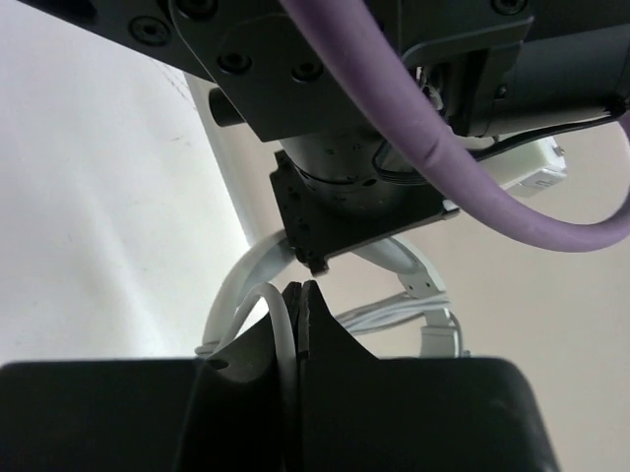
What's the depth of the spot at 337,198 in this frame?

17.8 centimeters.

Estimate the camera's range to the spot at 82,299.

44.3 centimeters.

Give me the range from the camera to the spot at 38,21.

47.4 centimeters.

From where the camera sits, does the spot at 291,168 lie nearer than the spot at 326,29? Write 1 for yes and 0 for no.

0

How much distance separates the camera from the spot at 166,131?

59.4 centimeters.

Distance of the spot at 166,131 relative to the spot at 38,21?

19.4 centimeters.

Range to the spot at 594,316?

49.0 centimeters.

